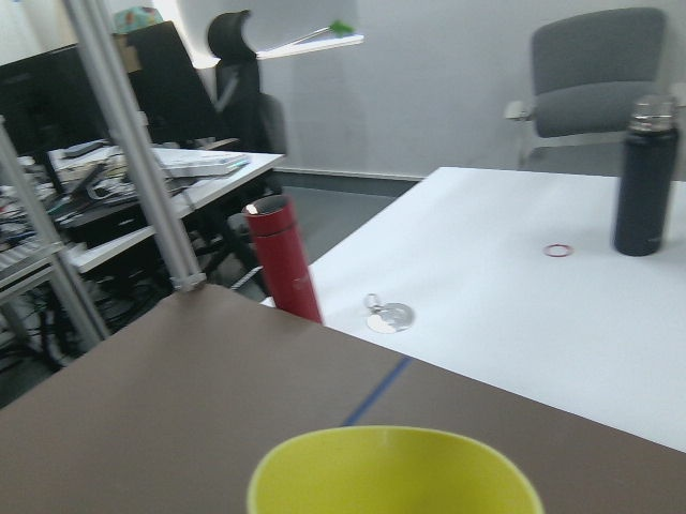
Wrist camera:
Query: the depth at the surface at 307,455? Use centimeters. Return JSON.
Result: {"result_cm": 14.3}
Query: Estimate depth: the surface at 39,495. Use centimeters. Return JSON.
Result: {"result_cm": 48.7}
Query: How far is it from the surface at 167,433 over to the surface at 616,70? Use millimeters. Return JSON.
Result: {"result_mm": 2189}
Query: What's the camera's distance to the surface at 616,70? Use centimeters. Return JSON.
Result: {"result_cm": 200.9}
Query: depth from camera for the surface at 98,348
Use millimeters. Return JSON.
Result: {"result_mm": 707}
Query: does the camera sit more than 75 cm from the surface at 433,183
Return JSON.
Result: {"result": true}
